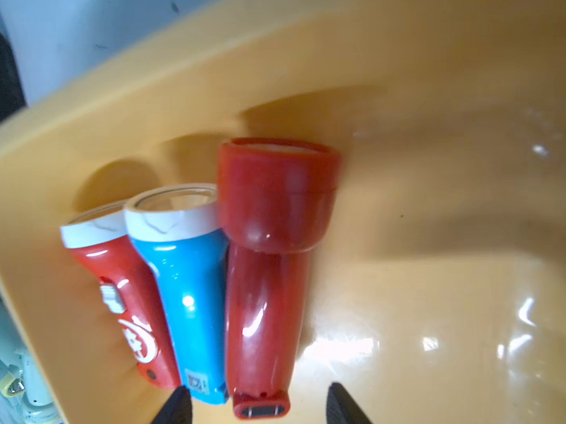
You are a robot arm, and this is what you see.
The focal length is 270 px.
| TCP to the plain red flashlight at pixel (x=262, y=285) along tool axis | 26 mm. |
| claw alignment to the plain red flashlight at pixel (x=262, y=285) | Right 4 mm, then up 26 mm. |
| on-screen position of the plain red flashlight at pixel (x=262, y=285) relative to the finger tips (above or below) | Above. |
